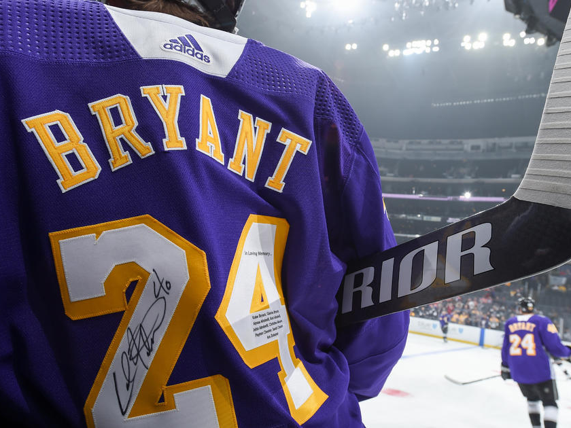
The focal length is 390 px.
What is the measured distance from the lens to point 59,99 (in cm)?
48

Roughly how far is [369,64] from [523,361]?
20.9m

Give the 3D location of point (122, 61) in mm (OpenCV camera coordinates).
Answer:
(-197, -187, 505)

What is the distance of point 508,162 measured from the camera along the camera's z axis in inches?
779

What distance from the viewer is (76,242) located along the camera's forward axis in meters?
0.45

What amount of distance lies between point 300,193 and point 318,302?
6.6 inches

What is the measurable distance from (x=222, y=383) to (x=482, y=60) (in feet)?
75.7

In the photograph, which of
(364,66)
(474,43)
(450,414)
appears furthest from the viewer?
(364,66)

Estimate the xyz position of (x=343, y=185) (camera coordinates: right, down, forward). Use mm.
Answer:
(95, -47, 628)

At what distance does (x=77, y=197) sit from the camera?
1.51ft

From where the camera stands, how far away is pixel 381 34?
64.7 feet

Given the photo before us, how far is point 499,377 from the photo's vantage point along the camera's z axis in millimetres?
6548

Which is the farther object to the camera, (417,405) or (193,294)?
(417,405)

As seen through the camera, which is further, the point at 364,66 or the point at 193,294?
the point at 364,66

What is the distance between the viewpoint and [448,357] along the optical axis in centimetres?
817

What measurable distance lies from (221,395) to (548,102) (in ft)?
1.79

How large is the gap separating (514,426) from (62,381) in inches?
216

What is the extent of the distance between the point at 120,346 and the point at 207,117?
0.94 feet

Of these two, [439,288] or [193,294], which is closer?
[193,294]

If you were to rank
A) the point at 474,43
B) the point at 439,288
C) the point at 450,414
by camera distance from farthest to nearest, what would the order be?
the point at 474,43
the point at 450,414
the point at 439,288

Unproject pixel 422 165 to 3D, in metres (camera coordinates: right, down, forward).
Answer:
(7.99, -2.83, 22.08)

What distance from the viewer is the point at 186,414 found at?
439 mm

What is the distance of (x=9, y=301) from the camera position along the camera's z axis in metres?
0.45
